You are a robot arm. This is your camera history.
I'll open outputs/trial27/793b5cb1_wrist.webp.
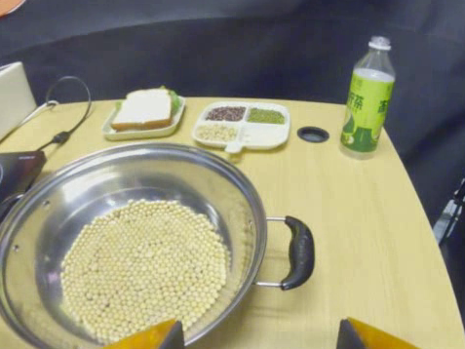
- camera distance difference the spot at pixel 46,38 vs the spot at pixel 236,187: 15.0 inches
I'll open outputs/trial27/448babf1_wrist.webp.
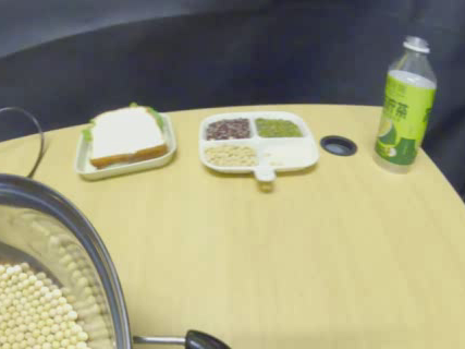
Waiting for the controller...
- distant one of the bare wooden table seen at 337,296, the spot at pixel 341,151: The spot at pixel 341,151
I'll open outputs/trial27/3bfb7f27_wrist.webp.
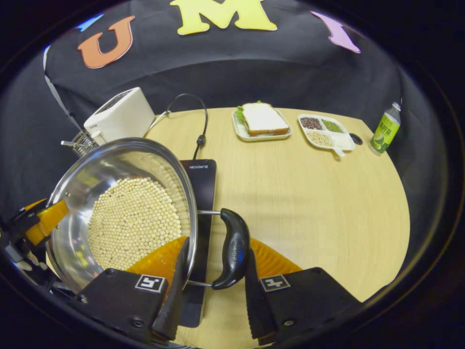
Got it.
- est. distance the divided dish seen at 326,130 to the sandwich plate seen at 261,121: 8.1 inches
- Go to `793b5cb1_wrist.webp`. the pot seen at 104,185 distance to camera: 14.7 inches
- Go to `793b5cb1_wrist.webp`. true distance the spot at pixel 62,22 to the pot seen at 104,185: 25.5 inches
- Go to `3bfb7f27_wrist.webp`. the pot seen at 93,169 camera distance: 7.6 inches
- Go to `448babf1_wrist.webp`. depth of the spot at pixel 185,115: 24.4 inches
